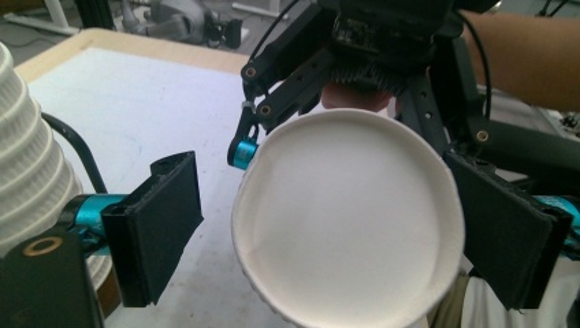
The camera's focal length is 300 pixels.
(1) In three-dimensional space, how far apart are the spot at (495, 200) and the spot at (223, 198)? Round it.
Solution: 27 centimeters.
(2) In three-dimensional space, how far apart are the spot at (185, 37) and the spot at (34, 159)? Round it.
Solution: 183 centimeters.
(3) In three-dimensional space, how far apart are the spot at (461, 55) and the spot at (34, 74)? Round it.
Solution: 54 centimeters.
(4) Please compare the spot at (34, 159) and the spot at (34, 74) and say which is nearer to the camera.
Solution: The spot at (34, 159).
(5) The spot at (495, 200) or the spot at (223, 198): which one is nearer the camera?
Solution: The spot at (495, 200).
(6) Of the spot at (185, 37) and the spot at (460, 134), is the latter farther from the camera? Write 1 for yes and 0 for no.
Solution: 0
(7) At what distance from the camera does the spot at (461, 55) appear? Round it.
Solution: 14 centimeters.
